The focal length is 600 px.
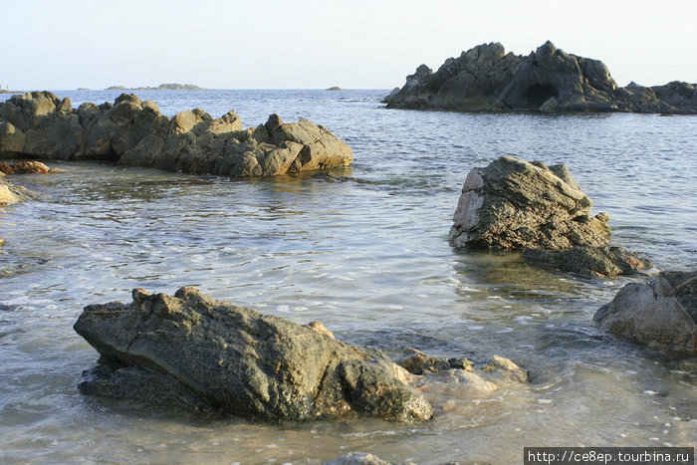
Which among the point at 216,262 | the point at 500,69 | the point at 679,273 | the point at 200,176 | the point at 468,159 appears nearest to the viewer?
the point at 679,273

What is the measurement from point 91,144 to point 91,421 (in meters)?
17.9

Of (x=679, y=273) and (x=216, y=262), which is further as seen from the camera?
(x=216, y=262)

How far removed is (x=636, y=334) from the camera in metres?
5.07

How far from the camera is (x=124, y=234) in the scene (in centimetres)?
918

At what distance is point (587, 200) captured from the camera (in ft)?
29.0

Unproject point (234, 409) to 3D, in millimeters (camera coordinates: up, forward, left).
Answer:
(-1052, 3568, 677)

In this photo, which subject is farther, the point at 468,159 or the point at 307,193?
the point at 468,159

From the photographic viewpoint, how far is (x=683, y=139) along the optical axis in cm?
2850

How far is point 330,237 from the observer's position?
9.16 metres

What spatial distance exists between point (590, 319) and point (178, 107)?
190 feet

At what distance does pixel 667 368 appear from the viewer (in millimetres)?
4547

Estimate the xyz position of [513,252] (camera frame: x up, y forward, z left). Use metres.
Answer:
(-0.28, 8.31, -2.28)

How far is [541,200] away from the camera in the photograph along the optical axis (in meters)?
8.47

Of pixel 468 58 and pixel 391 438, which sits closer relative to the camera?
pixel 391 438

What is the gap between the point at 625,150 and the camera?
2345cm

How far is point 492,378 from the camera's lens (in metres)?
4.16

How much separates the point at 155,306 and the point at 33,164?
15042 mm

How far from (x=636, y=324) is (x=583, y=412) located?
5.42ft

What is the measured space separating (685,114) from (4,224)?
59.3m

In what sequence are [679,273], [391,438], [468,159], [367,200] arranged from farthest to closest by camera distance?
[468,159] > [367,200] > [679,273] > [391,438]

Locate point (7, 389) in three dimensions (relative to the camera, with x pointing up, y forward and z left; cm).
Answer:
(-104, 398, 226)

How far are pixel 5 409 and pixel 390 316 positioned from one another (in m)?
3.22
